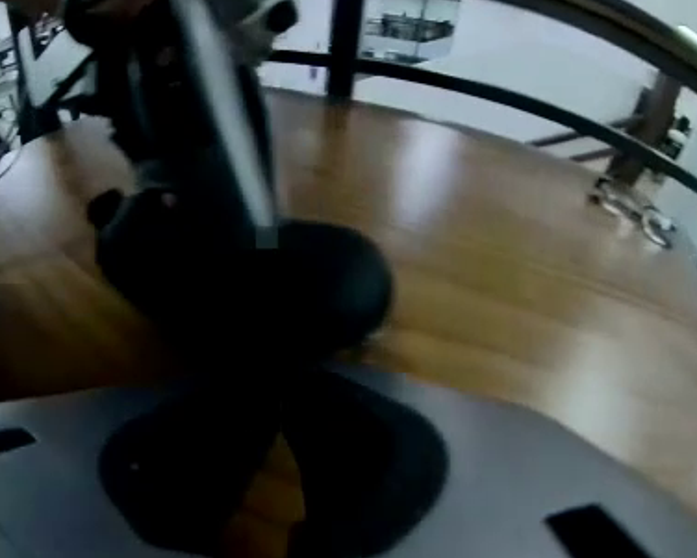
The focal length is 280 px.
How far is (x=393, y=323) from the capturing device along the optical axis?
0.14 metres

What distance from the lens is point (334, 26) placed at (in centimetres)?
39.7

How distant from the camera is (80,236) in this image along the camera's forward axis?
146mm

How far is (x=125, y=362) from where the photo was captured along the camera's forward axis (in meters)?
0.11

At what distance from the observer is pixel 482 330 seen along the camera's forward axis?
0.494ft

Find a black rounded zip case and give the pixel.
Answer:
[299,277]
